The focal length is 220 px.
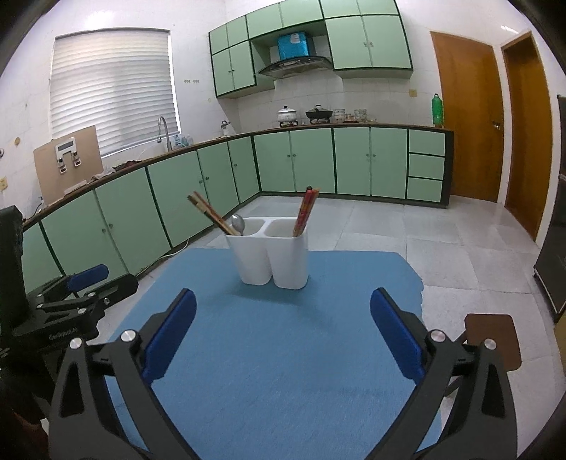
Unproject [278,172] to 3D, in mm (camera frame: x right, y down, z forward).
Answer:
(-53, -664, 2366)

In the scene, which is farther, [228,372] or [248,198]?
[248,198]

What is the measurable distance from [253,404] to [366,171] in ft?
6.777

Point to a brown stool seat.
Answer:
(499, 328)

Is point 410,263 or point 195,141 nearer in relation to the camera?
point 410,263

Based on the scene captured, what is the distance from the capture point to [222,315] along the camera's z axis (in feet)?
1.204

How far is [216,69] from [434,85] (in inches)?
101.95

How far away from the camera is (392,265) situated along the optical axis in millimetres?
427

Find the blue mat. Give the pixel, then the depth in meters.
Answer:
[283, 354], 0.286 meters

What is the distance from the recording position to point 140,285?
49.46 inches

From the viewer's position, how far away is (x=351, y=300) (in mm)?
361

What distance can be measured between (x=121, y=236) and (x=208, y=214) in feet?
4.036

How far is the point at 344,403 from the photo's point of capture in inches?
7.91

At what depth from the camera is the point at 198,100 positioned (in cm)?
208.5

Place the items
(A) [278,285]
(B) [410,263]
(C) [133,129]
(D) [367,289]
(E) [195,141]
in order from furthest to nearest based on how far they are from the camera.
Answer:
(E) [195,141] → (C) [133,129] → (B) [410,263] → (A) [278,285] → (D) [367,289]

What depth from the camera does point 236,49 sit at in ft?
6.096

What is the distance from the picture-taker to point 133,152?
1.551 meters

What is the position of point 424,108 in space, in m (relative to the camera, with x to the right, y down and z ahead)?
(1.534, -1.343, 1.709)

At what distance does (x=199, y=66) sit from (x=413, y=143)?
8.358 feet
